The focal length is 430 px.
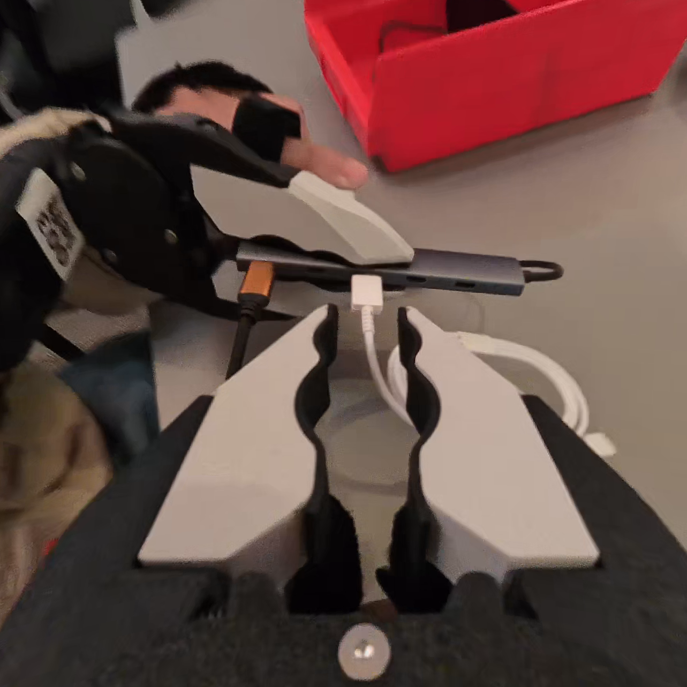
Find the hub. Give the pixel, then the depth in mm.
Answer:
(464,275), 179 mm

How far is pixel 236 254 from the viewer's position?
0.598 feet

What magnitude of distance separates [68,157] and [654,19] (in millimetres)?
411

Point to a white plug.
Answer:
[366, 291]

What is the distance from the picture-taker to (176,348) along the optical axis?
32.2 cm

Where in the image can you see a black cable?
(239,341)

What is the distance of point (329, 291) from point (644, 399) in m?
0.203

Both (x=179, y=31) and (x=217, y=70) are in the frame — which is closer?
(x=217, y=70)

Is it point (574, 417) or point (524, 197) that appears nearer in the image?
point (574, 417)

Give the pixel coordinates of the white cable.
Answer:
[372, 357]

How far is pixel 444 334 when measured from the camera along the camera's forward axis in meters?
0.113

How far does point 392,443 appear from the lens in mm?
258

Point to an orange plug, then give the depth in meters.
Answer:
(256, 280), 0.174 meters

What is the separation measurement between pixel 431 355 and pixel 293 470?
4.7cm

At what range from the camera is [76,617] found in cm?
5.8

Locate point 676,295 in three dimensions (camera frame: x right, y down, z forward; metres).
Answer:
(0.226, -0.032, 0.278)

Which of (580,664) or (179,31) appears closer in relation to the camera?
(580,664)

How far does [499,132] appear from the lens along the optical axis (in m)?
0.375

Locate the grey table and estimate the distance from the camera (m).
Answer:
[665,296], 0.279 m

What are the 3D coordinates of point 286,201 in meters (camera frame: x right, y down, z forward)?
(-0.021, -0.053, 0.167)

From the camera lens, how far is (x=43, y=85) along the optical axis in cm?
98.1

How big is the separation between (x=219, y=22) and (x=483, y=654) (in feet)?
2.393

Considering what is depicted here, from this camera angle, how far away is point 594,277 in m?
0.296
